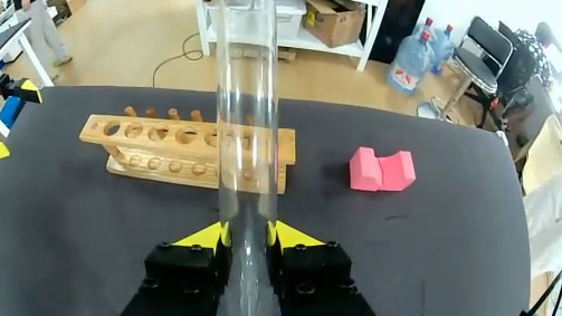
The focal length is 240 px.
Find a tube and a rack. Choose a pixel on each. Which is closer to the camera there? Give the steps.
Tube: pixel (246, 50), depth ≈ 9.1 cm
Rack: pixel (358, 50), depth ≈ 147.5 cm
Comparison: 9.1 < 147.5
Closer to the camera: tube
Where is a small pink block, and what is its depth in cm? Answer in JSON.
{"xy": [365, 173], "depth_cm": 25.5}
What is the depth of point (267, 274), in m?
0.091
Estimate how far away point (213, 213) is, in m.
0.264
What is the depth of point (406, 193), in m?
0.277
